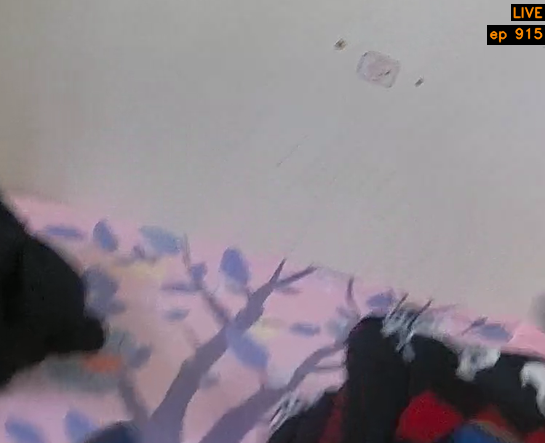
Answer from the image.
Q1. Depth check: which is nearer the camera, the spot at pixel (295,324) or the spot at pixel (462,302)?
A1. The spot at pixel (295,324).

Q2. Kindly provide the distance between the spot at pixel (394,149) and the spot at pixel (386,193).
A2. 1.7 inches.

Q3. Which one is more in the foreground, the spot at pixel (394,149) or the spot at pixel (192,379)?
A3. The spot at pixel (192,379).

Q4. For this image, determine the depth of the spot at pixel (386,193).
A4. 19.5 inches.

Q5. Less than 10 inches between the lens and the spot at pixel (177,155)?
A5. Nope.

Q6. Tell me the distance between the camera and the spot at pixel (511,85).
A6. 18.0 inches.

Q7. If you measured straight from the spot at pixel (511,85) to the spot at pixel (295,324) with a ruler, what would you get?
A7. 11.7 inches.

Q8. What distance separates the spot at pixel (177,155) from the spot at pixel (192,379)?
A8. 9.0 inches.

